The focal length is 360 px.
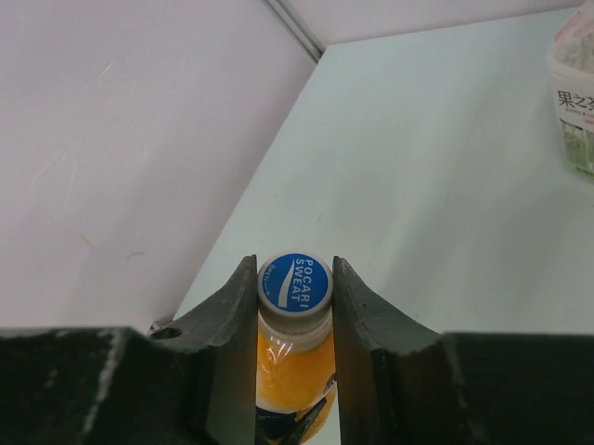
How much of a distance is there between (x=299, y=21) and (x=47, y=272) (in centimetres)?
71.6

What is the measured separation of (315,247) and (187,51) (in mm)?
454

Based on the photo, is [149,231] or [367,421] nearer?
[367,421]

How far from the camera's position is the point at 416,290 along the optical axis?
0.451 m

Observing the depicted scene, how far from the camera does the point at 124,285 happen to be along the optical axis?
738 millimetres

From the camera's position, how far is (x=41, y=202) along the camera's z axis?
0.613 metres

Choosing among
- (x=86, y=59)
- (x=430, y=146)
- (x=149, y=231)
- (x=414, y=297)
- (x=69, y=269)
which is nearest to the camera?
(x=414, y=297)

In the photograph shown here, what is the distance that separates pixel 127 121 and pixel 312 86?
38.6cm

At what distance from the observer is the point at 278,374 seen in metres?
0.148

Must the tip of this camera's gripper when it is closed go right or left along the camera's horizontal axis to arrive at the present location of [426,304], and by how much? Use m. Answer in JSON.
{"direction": "right", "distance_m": 0.152}

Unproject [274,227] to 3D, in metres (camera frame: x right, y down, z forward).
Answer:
(-0.050, 0.005, 0.678)

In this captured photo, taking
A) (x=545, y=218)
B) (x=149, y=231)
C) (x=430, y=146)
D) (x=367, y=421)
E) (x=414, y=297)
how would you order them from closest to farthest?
(x=367, y=421) → (x=545, y=218) → (x=414, y=297) → (x=430, y=146) → (x=149, y=231)

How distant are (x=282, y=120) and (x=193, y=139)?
22.8cm

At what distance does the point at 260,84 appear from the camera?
2.651ft

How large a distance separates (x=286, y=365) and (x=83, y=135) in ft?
2.106

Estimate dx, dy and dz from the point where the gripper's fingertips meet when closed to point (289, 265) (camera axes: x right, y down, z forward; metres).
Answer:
(-0.003, -0.001, -0.009)

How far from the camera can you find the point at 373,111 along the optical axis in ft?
2.094

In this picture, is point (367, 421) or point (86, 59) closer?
point (367, 421)

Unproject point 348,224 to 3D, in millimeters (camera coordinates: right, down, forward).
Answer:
(74, 0, 566)

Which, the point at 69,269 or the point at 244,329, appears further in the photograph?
the point at 69,269

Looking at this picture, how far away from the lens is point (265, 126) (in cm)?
84.5

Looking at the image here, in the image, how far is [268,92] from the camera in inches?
32.53

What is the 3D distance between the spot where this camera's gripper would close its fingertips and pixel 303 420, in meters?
0.152

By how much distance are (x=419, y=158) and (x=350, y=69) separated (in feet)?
0.999

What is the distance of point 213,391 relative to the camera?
62 mm

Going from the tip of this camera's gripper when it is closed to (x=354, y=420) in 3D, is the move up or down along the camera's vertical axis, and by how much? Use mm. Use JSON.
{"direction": "down", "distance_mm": 26}

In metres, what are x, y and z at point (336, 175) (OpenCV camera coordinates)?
(0.061, -0.085, 0.629)
